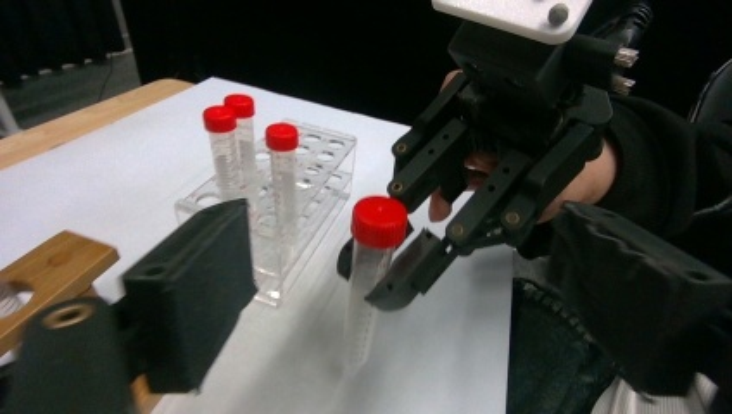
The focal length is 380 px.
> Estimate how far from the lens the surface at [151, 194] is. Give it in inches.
Estimated at 14.6 in.
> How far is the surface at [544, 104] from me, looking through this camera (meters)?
Looks like 0.143 m.
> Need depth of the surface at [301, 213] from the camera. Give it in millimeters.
About 272 mm from the camera.
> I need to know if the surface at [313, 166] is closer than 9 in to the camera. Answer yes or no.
no
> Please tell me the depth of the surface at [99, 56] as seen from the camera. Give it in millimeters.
Estimated at 2148 mm.
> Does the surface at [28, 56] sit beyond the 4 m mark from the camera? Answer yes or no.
no
